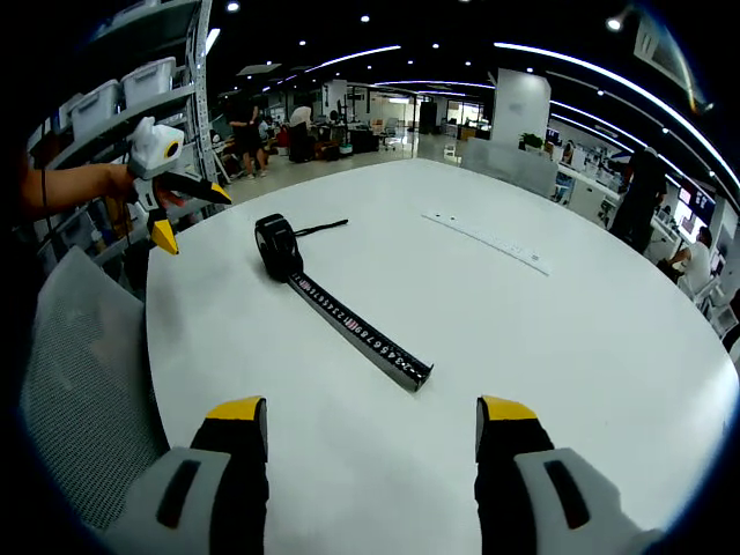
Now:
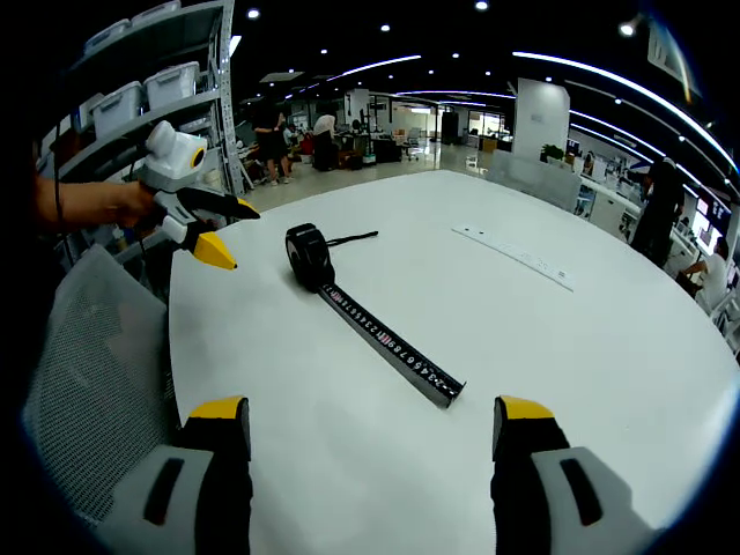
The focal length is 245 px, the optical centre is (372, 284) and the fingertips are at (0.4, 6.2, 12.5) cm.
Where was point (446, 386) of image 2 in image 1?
[413, 369]
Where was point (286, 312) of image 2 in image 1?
[257, 303]
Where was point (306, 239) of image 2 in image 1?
[274, 229]
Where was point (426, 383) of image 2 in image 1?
[393, 367]
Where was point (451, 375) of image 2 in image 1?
[418, 358]
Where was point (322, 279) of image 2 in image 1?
[290, 268]
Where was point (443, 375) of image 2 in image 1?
[410, 358]
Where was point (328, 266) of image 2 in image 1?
[296, 255]
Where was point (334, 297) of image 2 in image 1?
[303, 286]
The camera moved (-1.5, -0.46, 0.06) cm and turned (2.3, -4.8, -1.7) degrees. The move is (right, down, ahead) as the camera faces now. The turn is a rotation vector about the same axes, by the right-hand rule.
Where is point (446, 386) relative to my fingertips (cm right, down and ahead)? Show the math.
Match in image 1: (413, 369)
Lens distortion: too large to triangulate
Depth by eye ≈ 21.6 cm
Right of the camera ≈ 7.2 cm
Down from the camera ≈ 9.9 cm
From the fingertips = (right, down, depth) − fingertips = (7.2, 9.9, 21.6) − (0.4, 6.2, 12.5) = (6.8, 3.7, 9.1) cm
Would closing now pinch that exact spot? no
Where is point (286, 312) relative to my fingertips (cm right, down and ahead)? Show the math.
Match in image 1: (257, 303)
Lens distortion: small
Without the rotation = (257, 303) rotated by (-2.3, 4.8, 1.7) degrees = (280, 309)
Parallax in x = 280 − 286 = -6 px, too small to triangulate
Depth by eye ≈ 32.0 cm
Right of the camera ≈ -11.8 cm
Down from the camera ≈ 3.9 cm
From the fingertips = (right, down, depth) − fingertips = (-11.8, 3.9, 32.0) − (0.4, 6.2, 12.5) = (-12.2, -2.3, 19.5) cm
Would closing now pinch that exact spot? no
